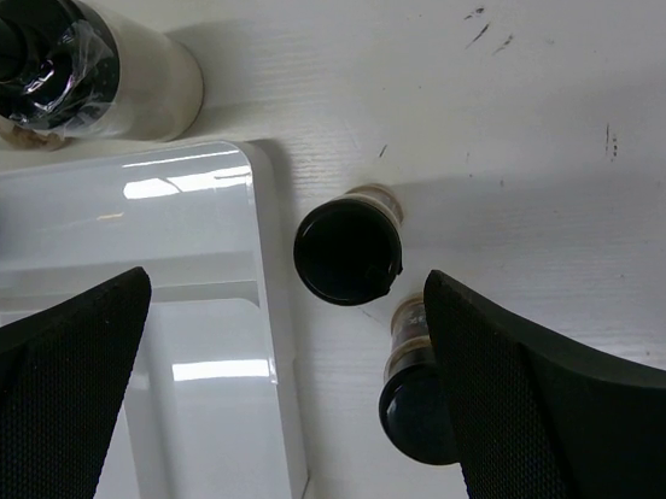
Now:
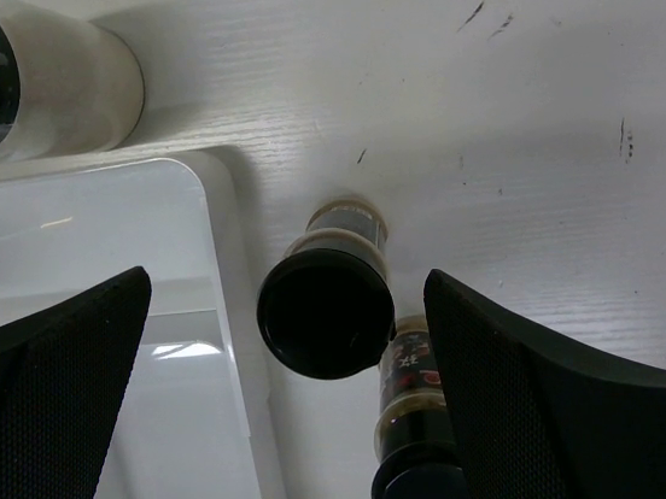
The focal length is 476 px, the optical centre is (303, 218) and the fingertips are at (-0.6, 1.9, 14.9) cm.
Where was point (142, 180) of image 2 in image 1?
[201, 160]
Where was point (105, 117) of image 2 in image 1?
[170, 112]
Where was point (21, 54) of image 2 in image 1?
[121, 52]
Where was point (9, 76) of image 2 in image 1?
[113, 66]
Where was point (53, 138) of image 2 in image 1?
[132, 121]
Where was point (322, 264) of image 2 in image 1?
[347, 210]
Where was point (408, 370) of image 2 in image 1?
[416, 325]
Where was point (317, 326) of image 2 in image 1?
[341, 259]
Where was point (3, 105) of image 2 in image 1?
[107, 87]
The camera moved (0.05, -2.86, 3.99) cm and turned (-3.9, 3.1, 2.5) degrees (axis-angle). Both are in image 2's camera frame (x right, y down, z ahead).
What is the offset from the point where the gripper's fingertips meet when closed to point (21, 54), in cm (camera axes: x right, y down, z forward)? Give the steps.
Match in image 1: (121, 52)
Lens distortion: small
With the camera's turn undone = (121, 52) rotated by (3.9, -3.1, -2.5) degrees = (77, 19)
Shift in x = 77 - 21 = 56 px
Pixels from centre = 77 - 303 = -226 px
Depth = (focal length * move right - pixels from centre * move ahead) / shift = (476 * 0.05 - (-226) * 3.99) / 56 = (23.8 - (-901.74)) / 56 = 925.54 / 56 = 16.5 cm
Right of the camera ≈ -10.0 cm
Down from the camera ≈ -5.8 cm
Offset = (right, down, depth) - fingertips = (-10.0, -5.8, 16.5) - (-0.6, 1.9, 14.9) = (-9.4, -7.7, 1.6) cm
Between the fingers? no
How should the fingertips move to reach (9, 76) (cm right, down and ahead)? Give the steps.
Match in image 1: (113, 66)
Lens distortion: small
With the camera's turn undone = (113, 66) rotated by (3.9, -3.1, -2.5) degrees = (70, 35)
Shift in x = 70 - 9 = 61 px
Pixels from centre = 70 - 303 = -233 px
Depth = (focal length * move right - pixels from centre * move ahead) / shift = (476 * 0.05 - (-233) * 3.99) / 61 = (23.8 - (-929.67)) / 61 = 953.47 / 61 = 15.6 cm
Right of the camera ≈ -9.8 cm
Down from the camera ≈ -4.7 cm
Offset = (right, down, depth) - fingertips = (-9.8, -4.7, 15.6) - (-0.6, 1.9, 14.9) = (-9.2, -6.6, 0.7) cm
Between the fingers? no
